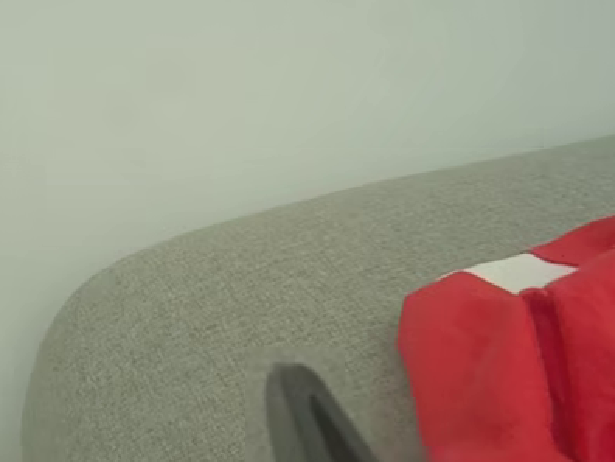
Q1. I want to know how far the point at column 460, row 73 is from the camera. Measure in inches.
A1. 19.5 inches

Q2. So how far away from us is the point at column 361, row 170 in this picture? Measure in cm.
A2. 50.5 centimeters

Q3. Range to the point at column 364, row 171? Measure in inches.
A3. 20.0 inches

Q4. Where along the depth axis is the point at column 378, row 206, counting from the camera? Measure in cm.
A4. 39.0 centimeters

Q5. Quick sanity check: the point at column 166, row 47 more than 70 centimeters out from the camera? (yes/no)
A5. no

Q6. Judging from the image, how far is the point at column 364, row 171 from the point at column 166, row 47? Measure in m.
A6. 0.154 meters

